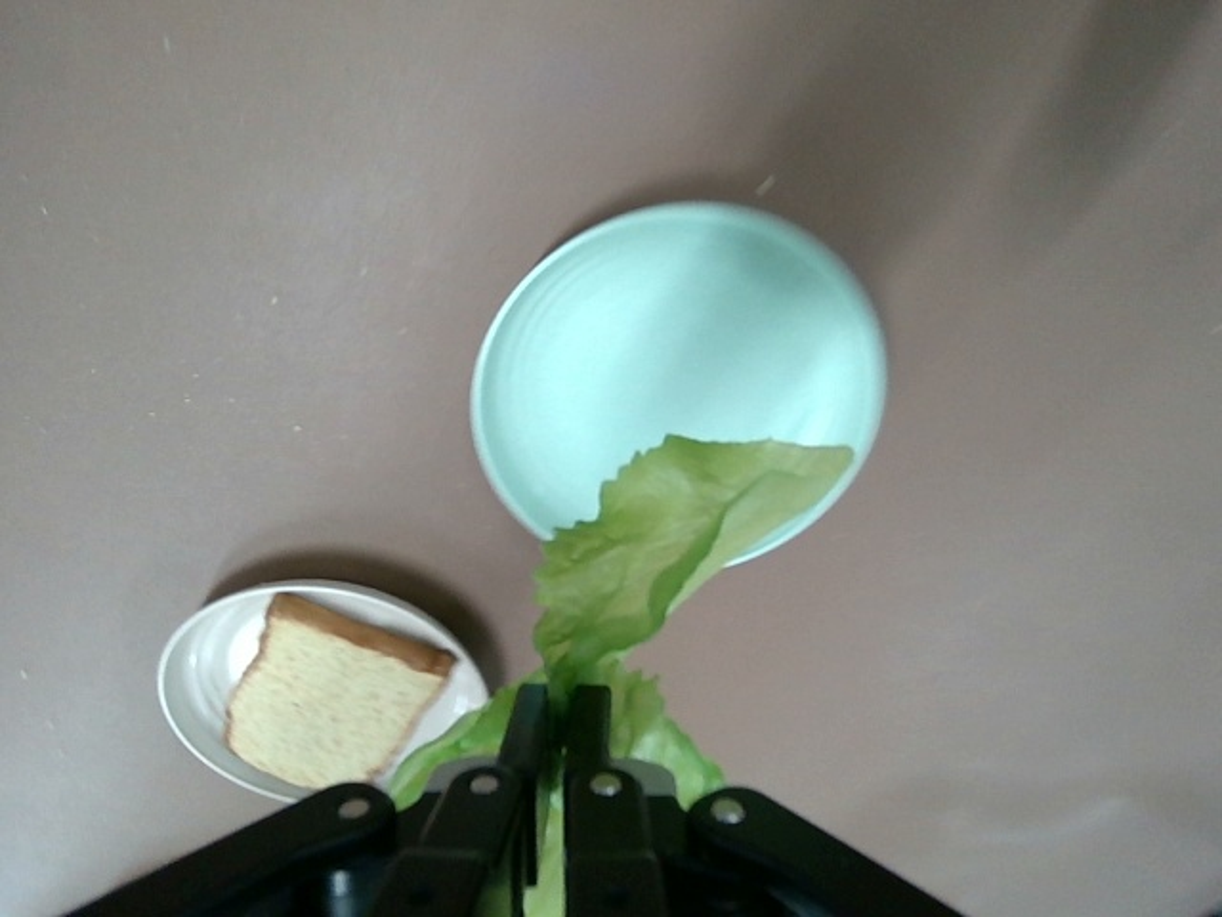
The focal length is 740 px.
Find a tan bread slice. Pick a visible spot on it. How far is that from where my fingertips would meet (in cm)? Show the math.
Where the fingertips would meet: pixel (567, 731), depth ≈ 16.4 cm
Tan bread slice: pixel (337, 688), depth ≈ 44.8 cm
Forward = object depth − fingertip depth = 44.8 − 16.4 = 28.4 cm
Right of the fingertips ≈ -15.9 cm
Down from the fingertips ≈ 7.8 cm
Distance = √(forward² + right² + down²) = √(28.4² + (-15.9)² + 7.8²) = 33.5 cm
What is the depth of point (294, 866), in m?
0.097
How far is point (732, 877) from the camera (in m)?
0.102
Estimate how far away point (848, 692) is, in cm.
50.7
